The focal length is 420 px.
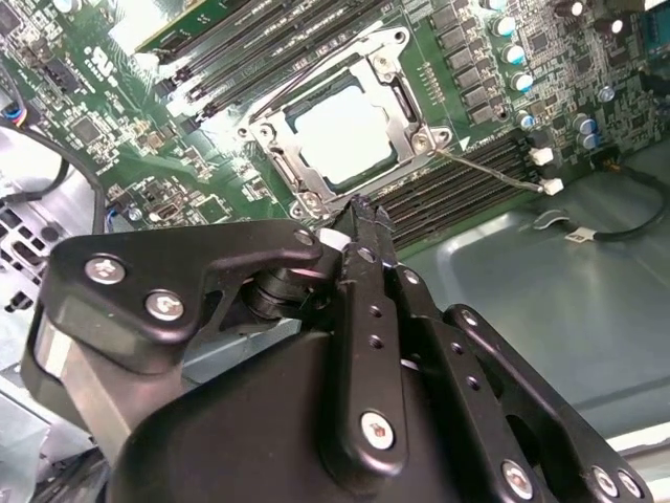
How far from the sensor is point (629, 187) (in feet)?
0.703

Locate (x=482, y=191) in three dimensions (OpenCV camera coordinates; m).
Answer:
(0.086, -0.034, 0.241)

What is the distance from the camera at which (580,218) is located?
22.0 cm

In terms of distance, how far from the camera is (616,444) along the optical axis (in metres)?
0.129

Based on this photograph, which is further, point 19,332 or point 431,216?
point 431,216

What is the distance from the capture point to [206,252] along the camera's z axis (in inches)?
3.42

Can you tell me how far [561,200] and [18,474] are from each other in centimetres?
35.6

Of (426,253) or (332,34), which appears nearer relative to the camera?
(332,34)

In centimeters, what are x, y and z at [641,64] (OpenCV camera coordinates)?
(15.4, -9.2, 20.5)

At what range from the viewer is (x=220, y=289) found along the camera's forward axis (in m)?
0.091

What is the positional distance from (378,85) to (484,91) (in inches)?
2.11

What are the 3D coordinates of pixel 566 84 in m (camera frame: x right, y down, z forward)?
(0.120, -0.085, 0.211)

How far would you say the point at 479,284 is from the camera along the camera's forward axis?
0.225 metres

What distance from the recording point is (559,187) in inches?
8.75

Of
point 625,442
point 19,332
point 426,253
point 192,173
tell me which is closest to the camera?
point 625,442

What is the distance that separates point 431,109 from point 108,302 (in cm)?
19.5

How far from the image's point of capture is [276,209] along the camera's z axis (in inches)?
9.88

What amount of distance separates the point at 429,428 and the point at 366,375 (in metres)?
0.017

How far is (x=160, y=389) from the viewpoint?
0.067 metres

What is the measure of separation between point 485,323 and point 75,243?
0.101 m

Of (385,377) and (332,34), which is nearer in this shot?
(385,377)

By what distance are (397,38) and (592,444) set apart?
0.185 m

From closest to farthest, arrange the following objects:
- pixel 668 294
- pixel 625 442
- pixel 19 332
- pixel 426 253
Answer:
1. pixel 625 442
2. pixel 668 294
3. pixel 19 332
4. pixel 426 253
